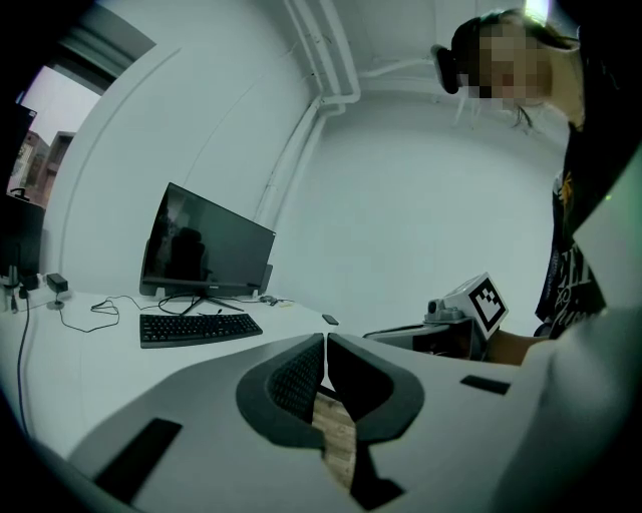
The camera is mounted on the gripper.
1. Between the point at <382, 217> and the keyboard seen at <199, 329>, which is nearer the lens?
keyboard seen at <199, 329>
2. Which is farther away in this picture, the monitor seen at <206, 245> or the point at <344, 320>?
point at <344, 320>
3. Which would the camera see as farther away: the point at <373, 168> or the point at <449, 221>?
point at <373, 168>
4. Could you check which is nearer to the camera, the point at <189, 211> or the point at <352, 320>?
point at <189, 211>
5. Let me know the depth of the point at <434, 193>. Give it in meters. Number only.
1.009
6. Report the point-to-point distance between the keyboard seen at <199, 329> and the point at <344, 320>. Give it in meters. Number only.
0.965
